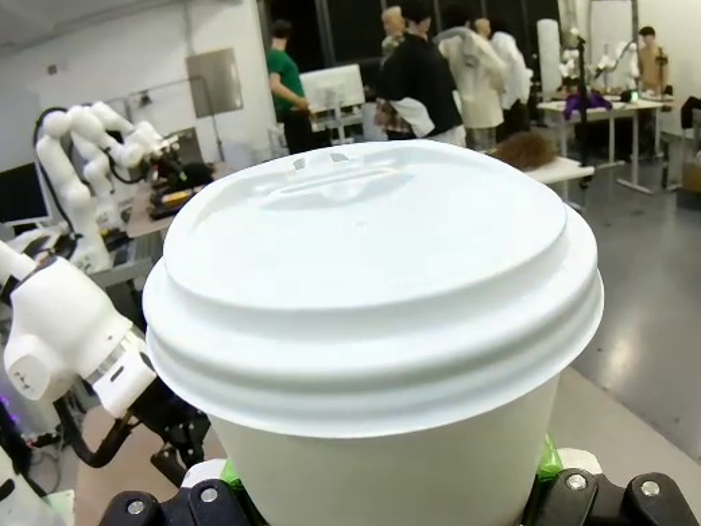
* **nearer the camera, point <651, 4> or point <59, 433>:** Point <59, 433>.
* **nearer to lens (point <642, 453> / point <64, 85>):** Point <642, 453>.
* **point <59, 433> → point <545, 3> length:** 27 feet.
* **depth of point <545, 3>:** 22 feet.
